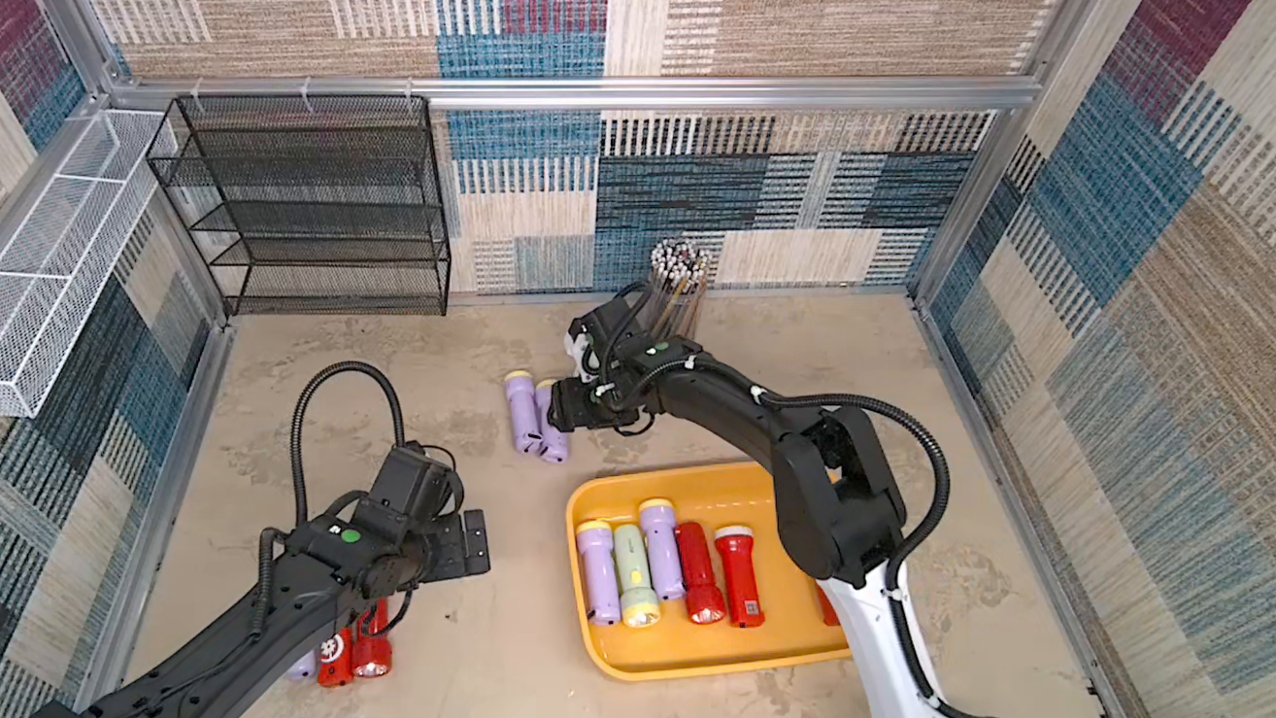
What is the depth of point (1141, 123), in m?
0.804
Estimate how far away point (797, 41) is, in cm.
93.5
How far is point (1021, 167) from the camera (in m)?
1.012
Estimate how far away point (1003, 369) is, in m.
1.066
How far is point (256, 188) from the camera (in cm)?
108.6
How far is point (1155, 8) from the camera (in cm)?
78.2
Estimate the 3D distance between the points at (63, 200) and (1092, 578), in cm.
131.7
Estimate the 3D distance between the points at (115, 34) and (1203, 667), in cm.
140.4
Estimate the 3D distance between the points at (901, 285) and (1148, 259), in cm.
46.3
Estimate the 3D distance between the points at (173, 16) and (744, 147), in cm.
76.0
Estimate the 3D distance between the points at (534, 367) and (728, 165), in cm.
41.6
